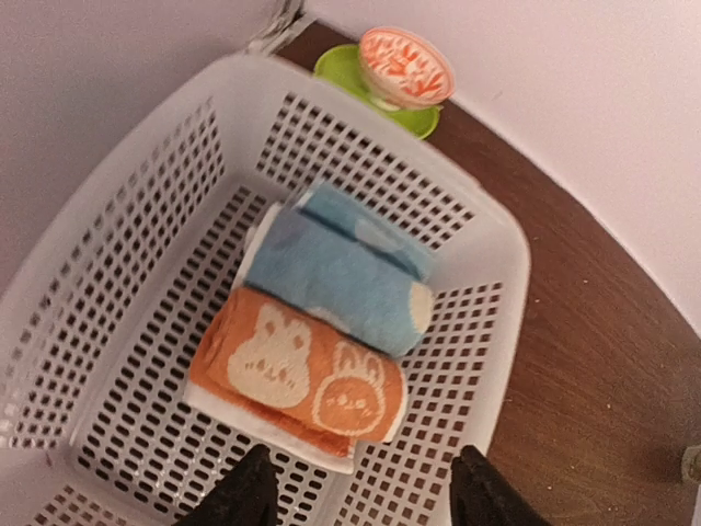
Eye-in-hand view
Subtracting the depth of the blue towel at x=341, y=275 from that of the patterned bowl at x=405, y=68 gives 15 cm.
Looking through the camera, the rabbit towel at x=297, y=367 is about 21 cm away.
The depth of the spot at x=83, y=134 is 21 cm.
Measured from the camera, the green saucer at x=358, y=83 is 37 cm away.
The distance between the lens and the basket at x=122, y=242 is 19 cm.
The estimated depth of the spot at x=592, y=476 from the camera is 36 cm.
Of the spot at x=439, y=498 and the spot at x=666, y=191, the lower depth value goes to the spot at x=439, y=498.
